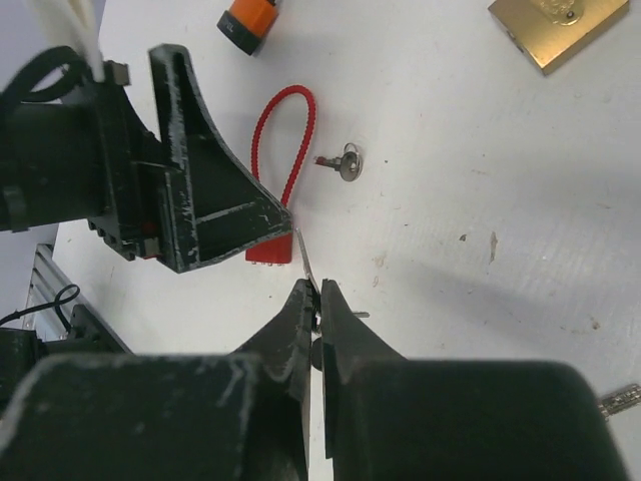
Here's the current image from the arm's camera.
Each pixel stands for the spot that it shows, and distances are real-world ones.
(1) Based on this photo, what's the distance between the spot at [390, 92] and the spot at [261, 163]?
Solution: 120 mm
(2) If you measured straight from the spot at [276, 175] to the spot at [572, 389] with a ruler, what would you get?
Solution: 285 mm
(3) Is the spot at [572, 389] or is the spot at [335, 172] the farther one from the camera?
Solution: the spot at [335, 172]
